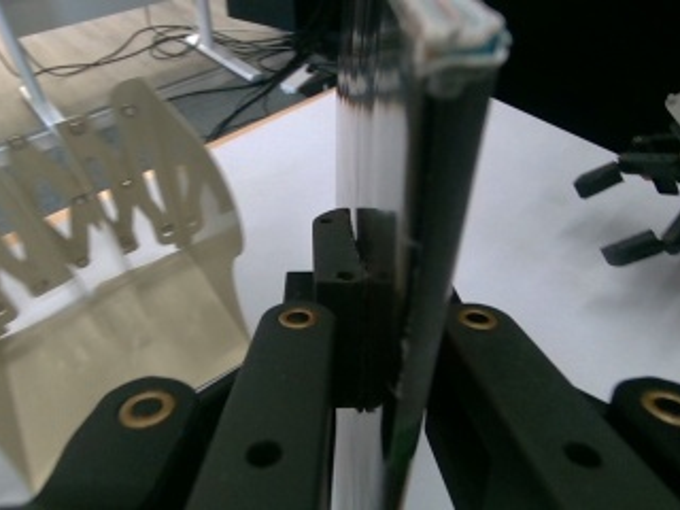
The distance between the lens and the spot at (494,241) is 45.6 centimeters.
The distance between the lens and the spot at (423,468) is 30.9 centimeters.
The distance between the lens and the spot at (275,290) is 39.9 centimeters.
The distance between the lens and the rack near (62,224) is 35.2 centimeters.
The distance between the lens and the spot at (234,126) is 170.3 centimeters.
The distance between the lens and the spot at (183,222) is 38.2 centimeters.
